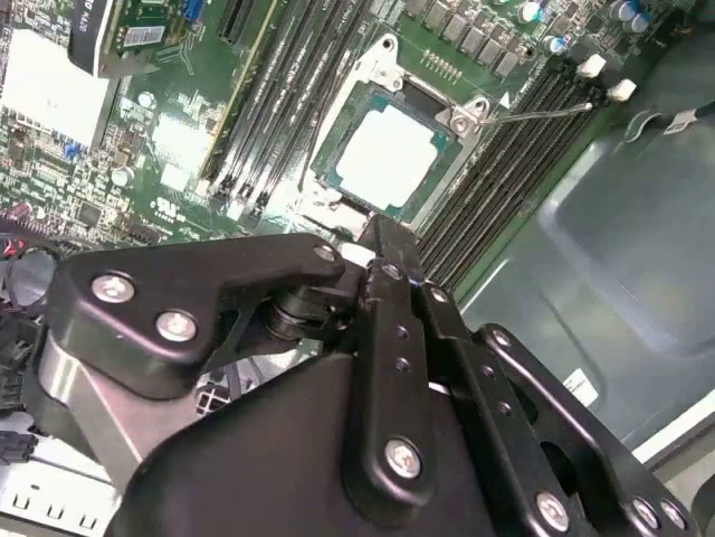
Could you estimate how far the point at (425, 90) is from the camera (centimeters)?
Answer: 22.1 cm
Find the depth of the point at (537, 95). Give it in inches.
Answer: 8.8 in
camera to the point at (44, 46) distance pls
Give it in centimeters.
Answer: 20.6 cm
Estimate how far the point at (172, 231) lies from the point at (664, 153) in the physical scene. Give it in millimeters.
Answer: 257 mm
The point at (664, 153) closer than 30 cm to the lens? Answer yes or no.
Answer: Yes
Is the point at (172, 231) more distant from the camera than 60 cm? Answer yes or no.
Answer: No
